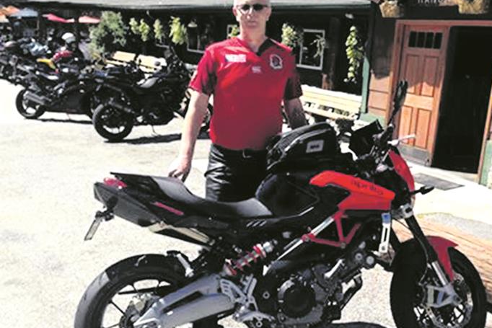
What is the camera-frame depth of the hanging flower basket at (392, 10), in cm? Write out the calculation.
Opposite edges: (379, 9), (402, 9)
Actual size parallel to the image plane ≈ 35.1 cm
Size in the image = 402 − 379 = 23 px
Focal length ≈ 570 px
Depth = focal length × actual size ÷ size in the image = 570 × 35.1 ÷ 23 = 869.9 cm
